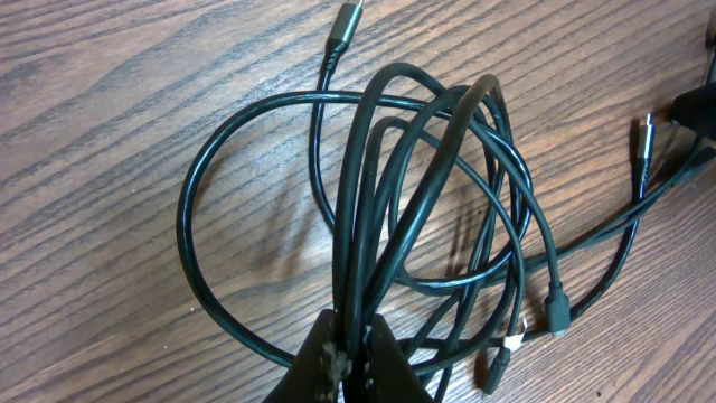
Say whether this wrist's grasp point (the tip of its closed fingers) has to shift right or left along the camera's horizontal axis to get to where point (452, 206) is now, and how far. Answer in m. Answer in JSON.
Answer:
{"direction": "right", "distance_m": 0.052}

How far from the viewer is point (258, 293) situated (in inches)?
6.75

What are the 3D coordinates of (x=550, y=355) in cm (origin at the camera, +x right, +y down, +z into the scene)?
(11.4, 9.1, 21.4)

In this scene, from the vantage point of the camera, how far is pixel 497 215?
0.677 ft

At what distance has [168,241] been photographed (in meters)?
0.162

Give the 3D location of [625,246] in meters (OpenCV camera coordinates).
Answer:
(0.169, 0.028, 0.227)

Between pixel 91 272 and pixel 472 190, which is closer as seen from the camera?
pixel 91 272

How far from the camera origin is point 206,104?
0.167 metres

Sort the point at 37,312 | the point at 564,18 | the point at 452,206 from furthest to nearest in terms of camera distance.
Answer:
the point at 564,18, the point at 452,206, the point at 37,312

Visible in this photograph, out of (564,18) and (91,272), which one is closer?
(91,272)

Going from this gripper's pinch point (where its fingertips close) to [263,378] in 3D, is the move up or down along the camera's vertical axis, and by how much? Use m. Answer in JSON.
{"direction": "down", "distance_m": 0.050}

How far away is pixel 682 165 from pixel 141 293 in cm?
33.0

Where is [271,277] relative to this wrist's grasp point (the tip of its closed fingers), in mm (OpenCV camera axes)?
(-41, 2, 78)

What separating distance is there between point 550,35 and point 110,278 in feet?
0.879

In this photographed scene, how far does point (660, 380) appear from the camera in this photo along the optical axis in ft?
0.775

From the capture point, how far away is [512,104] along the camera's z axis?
21.0cm

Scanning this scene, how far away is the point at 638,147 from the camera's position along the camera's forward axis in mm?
234

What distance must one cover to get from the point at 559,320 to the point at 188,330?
0.649 feet

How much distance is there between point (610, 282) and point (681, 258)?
67 millimetres

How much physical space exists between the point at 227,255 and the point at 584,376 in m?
0.221

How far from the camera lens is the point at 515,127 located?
0.210 m

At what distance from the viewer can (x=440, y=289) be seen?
0.611 feet

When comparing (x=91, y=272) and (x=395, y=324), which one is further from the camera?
(x=395, y=324)

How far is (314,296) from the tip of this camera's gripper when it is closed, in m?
0.087

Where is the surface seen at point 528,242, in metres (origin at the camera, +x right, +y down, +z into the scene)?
(0.099, 0.023, 0.211)

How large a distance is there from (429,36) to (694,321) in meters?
0.261

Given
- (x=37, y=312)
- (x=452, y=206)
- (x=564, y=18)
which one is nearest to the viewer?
(x=37, y=312)
